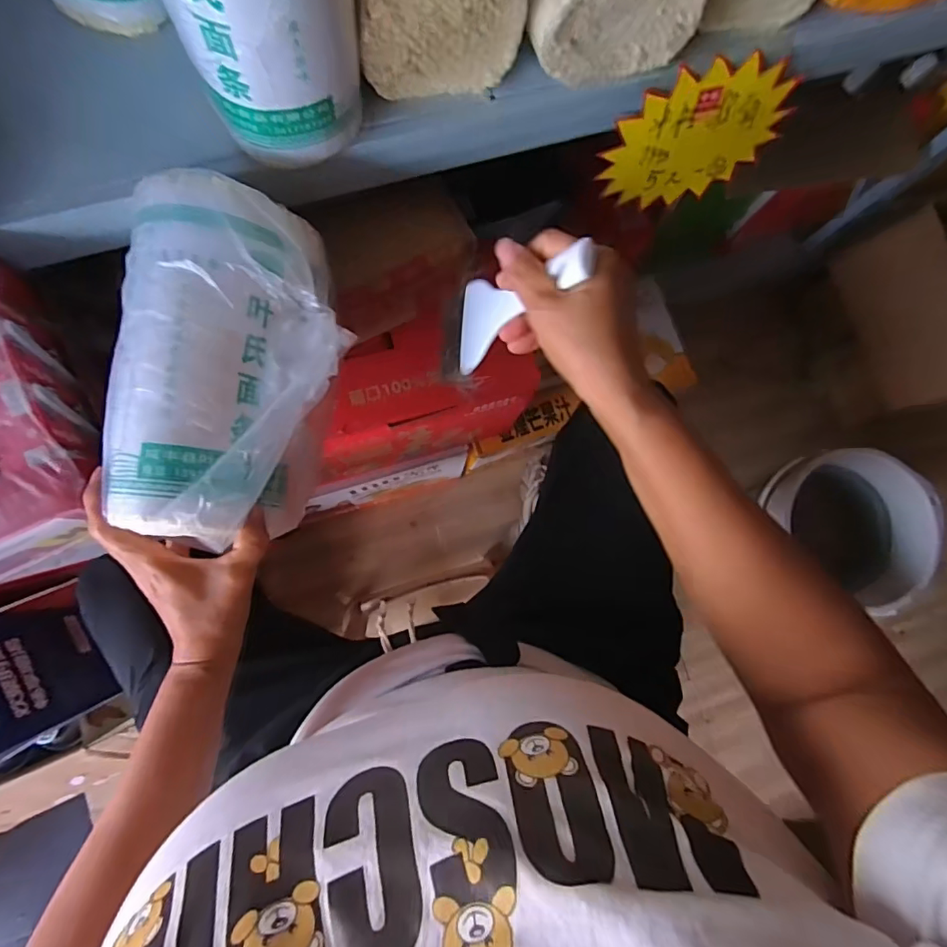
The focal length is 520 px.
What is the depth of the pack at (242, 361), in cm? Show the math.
Endpoints: (255, 189), (204, 549)
Physical size ≈ 26.3 cm
Apparent size = √((255 - 204)² + (549 - 189)²) = 364 px
Distance from the camera = focal length × physical size / apparent size = 520 × 26.3 / 364 = 37.6 cm
